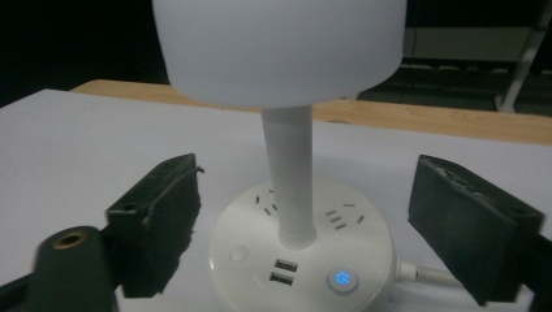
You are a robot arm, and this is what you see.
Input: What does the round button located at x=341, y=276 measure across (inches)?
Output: 0.6 in.
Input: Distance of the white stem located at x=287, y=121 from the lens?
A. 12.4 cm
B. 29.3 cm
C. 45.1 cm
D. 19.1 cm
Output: A.
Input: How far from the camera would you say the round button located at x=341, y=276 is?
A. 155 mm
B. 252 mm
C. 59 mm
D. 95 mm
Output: A.
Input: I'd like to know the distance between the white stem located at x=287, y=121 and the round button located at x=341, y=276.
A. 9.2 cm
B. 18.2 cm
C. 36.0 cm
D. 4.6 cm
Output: A.
